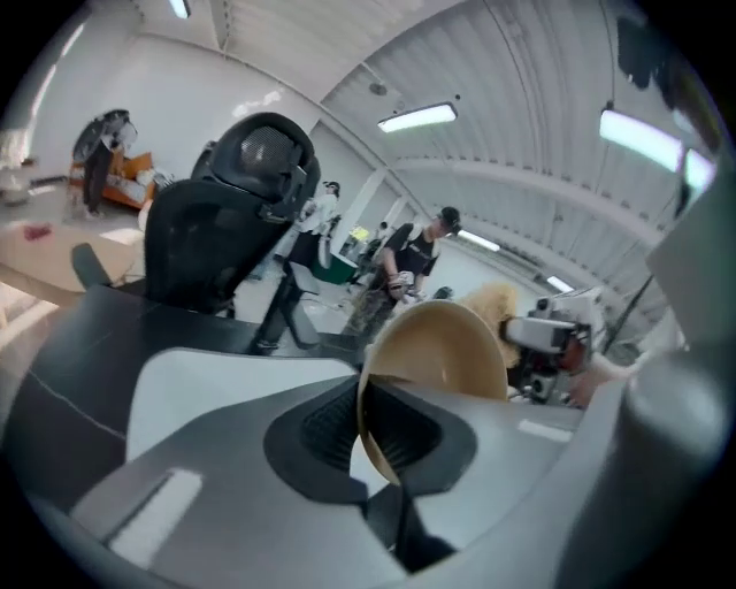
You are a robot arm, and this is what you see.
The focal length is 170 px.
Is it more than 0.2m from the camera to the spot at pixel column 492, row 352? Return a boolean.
false
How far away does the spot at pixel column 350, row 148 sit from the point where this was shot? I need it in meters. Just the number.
2.93
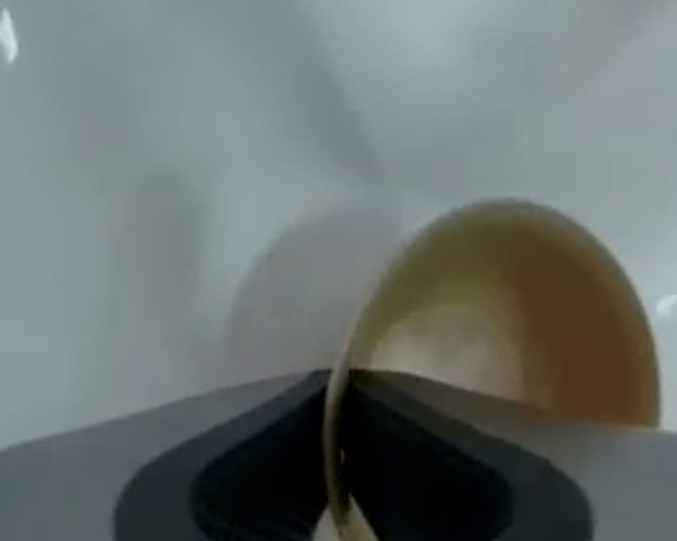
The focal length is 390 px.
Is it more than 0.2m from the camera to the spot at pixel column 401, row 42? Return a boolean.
false
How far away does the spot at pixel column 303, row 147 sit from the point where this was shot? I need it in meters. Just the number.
0.11
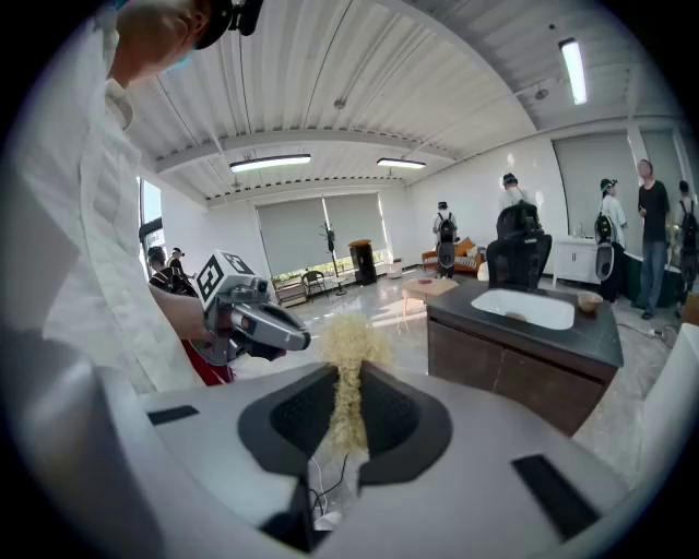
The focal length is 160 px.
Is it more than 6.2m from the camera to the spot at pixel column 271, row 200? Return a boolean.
false
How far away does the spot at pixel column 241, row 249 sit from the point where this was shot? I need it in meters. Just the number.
3.34
